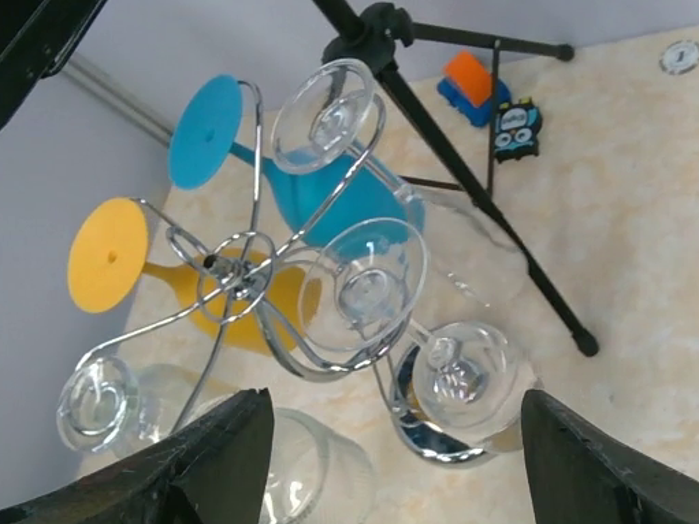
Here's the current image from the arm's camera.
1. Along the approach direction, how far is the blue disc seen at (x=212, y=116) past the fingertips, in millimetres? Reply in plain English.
Along where the gripper points, the separation between its tips and the blue disc seen at (x=212, y=116) is 245 mm.
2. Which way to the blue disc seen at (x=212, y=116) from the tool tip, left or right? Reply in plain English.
Horizontally, the blue disc seen at (x=212, y=116) is offset from the gripper to the left.
